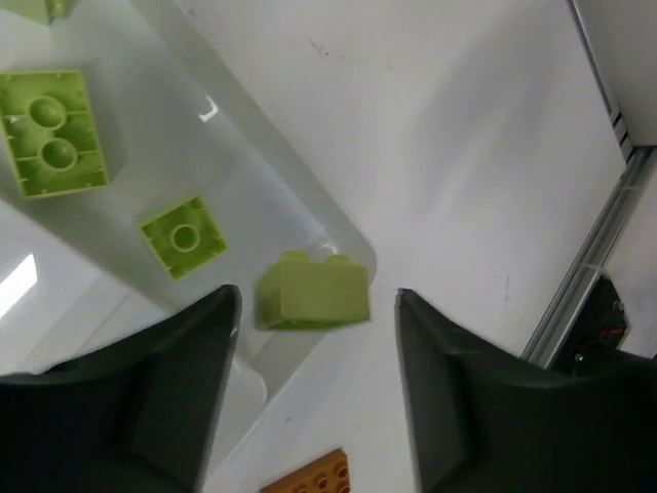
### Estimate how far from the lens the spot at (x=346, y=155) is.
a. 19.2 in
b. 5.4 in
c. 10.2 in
c

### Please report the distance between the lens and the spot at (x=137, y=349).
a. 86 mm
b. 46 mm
a

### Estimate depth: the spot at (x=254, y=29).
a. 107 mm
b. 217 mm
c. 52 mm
b

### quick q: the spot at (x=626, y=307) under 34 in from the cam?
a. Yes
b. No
a

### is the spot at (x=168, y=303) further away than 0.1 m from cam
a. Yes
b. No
a

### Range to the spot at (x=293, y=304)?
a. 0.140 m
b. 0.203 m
a

